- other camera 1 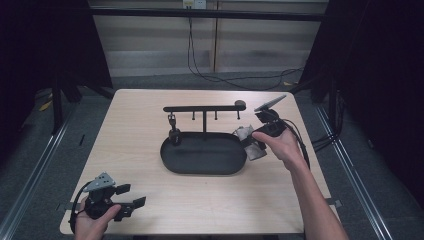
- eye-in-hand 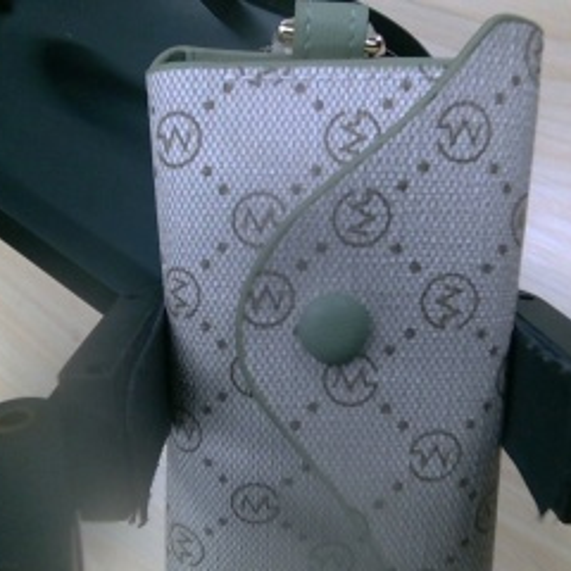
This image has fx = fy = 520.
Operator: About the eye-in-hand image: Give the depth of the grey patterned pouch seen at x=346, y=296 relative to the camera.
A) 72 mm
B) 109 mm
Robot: A) 72 mm
